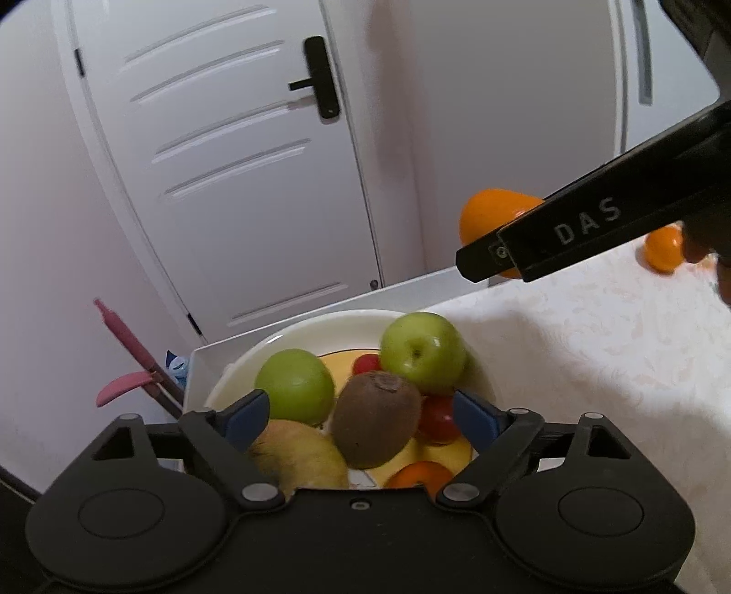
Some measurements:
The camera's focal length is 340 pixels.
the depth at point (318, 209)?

around 1120 millimetres

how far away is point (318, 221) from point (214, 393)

around 996 millimetres

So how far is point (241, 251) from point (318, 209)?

around 306 millimetres

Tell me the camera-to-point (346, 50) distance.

around 804 millimetres

